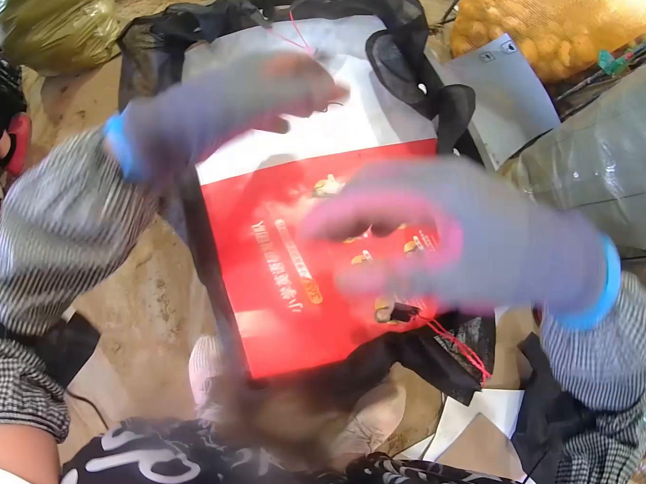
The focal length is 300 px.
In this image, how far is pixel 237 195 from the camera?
27.7cm

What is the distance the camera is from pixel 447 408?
21.02 inches

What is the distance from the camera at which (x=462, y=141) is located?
0.32 metres

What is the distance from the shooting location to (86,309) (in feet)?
1.59

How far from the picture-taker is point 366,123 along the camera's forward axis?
1.078ft

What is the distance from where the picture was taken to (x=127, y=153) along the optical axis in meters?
0.12

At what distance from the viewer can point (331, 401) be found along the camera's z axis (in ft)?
1.54

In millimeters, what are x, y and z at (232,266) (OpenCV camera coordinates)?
(-73, 19, 231)

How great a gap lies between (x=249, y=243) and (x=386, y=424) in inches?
18.37

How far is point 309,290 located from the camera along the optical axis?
0.761ft

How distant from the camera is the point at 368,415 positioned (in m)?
0.47

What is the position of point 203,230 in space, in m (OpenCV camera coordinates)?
(-0.099, -0.011, 0.233)

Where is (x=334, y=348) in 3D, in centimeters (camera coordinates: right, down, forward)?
(0.9, 7.8, 20.7)
